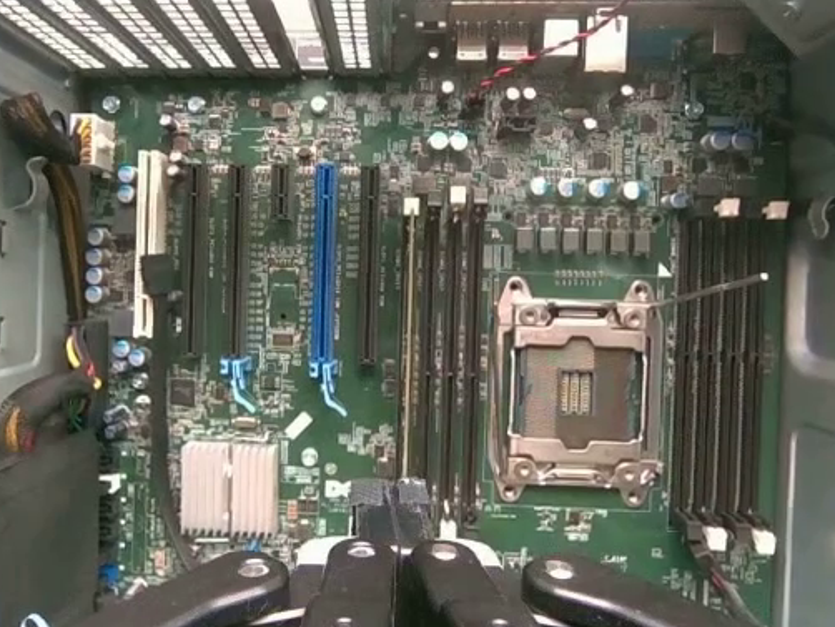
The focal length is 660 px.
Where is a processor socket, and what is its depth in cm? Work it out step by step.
Position in the image: (574, 371)
Edges: (575, 301), (575, 486)
Span in the image = 486 − 301 = 185 px
True span ≈ 8.3 cm
Distance from the camera = focal length × true span / span in the image = 660 × 8.3 / 185 = 29.6 cm
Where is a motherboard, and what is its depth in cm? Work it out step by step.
Position in the image: (438, 285)
Edges: (91, 308), (781, 328)
Span in the image = √((781 − 91)² + (328 − 308)²) = 690 px
True span ≈ 31.9 cm
Distance from the camera = focal length × true span / span in the image = 660 × 31.9 / 690 = 30.5 cm
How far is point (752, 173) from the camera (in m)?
0.29
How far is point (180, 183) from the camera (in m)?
0.31
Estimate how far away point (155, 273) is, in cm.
29.1
